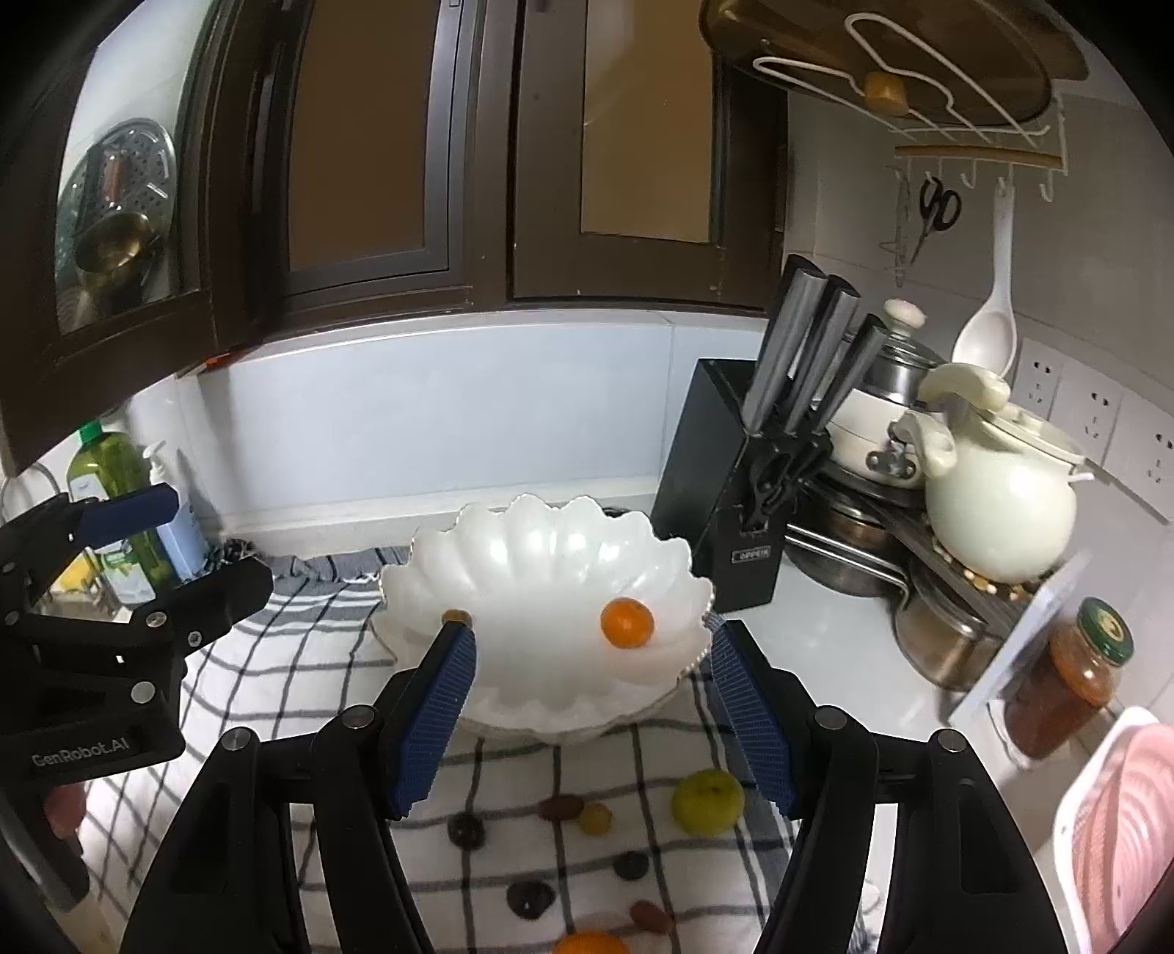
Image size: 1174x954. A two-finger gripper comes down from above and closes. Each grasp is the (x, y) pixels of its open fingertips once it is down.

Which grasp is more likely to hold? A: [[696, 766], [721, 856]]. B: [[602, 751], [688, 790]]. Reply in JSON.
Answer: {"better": "A", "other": "finger_hits_object"}

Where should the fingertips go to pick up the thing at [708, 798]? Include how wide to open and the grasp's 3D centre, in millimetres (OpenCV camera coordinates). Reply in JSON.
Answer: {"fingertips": [[660, 788], [745, 833]], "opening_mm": 69, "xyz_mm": [72, 206, 248]}

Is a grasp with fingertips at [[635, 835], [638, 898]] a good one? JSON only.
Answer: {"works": true}

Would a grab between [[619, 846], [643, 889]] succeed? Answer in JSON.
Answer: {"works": true}

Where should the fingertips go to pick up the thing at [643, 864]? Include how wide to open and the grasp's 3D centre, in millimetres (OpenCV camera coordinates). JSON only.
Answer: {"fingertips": [[630, 901], [632, 831]], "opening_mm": 53, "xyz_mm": [24, 230, 220]}

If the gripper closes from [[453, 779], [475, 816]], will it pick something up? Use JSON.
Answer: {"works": false, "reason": "finger_hits_object"}

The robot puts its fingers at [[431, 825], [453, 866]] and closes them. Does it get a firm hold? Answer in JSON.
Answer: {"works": false, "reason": "slips"}

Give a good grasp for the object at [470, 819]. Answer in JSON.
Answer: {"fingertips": [[440, 849], [497, 819]]}

